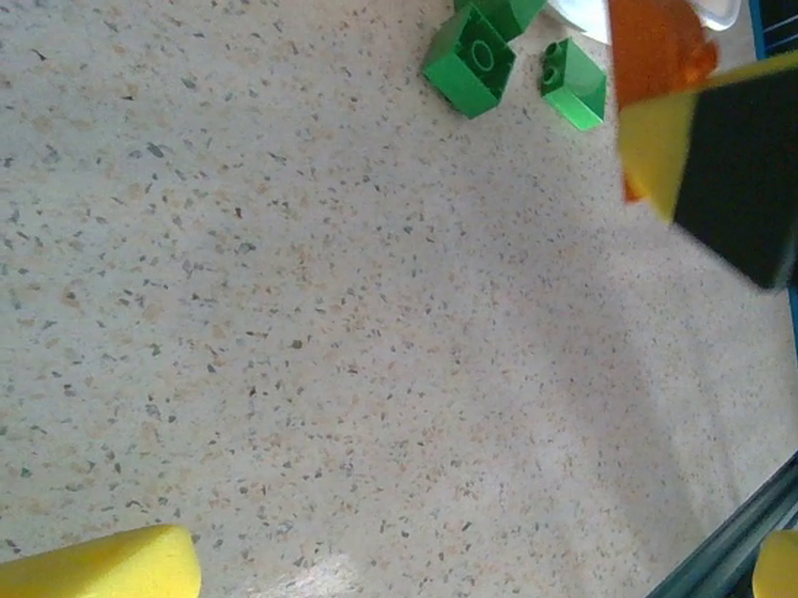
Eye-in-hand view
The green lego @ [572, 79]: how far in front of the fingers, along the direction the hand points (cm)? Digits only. 27.0
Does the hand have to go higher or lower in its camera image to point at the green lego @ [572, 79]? up
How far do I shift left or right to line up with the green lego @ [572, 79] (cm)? 5.1 to the right
